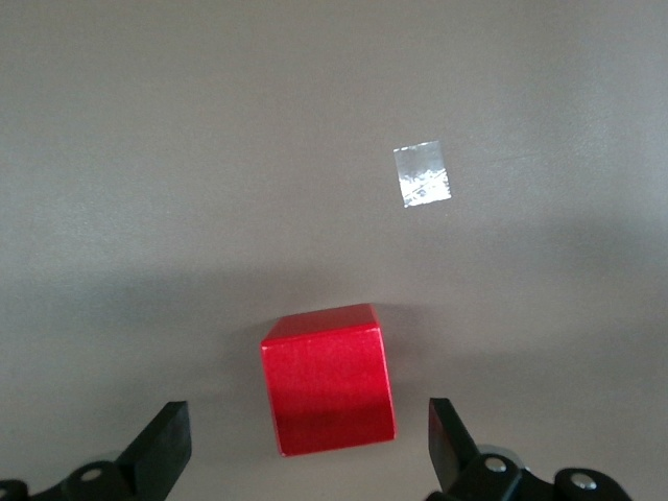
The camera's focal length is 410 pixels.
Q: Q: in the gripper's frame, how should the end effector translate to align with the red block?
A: 0.7cm to the right and 1.3cm up
